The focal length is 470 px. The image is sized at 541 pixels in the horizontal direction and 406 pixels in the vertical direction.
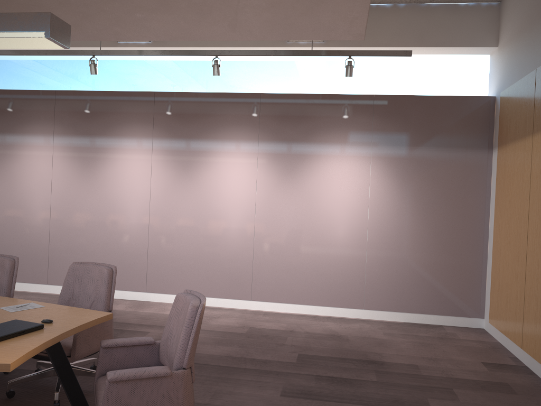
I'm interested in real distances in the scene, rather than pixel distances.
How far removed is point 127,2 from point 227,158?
3.07 m

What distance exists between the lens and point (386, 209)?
20.7ft

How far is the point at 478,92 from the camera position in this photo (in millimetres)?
6457

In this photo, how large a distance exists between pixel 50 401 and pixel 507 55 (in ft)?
19.8

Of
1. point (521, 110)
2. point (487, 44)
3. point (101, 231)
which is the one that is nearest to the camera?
point (521, 110)

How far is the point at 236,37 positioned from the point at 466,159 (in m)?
3.51

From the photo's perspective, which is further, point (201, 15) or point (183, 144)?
point (183, 144)

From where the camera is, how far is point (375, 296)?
6.34m

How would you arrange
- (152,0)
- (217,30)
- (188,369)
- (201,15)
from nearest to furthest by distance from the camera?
(188,369) → (152,0) → (201,15) → (217,30)

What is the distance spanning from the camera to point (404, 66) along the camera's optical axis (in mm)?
6596

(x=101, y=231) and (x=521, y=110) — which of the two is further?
(x=101, y=231)

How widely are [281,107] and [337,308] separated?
288cm

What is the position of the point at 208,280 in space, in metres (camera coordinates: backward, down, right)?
(-6.67, 1.10, -0.88)

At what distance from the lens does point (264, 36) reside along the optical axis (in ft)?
14.5

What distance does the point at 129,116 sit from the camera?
22.4 feet

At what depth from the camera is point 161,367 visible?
2.56 meters

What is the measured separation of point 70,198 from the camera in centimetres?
697

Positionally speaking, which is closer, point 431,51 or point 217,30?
point 217,30

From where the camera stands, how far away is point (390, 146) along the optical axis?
20.7 feet

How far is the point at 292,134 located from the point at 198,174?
4.74ft

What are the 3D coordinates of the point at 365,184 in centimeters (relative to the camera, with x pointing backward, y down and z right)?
(-635, -25, 129)

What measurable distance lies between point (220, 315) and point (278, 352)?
1.54 metres

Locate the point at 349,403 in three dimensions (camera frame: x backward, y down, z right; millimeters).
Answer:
(-3675, 1568, 619)
